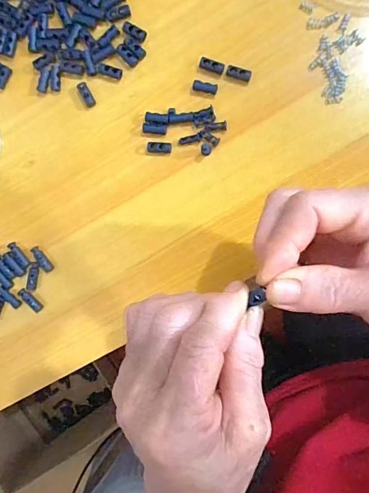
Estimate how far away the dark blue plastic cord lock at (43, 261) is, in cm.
32.5
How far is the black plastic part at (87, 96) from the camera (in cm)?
30.7
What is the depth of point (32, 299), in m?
0.325
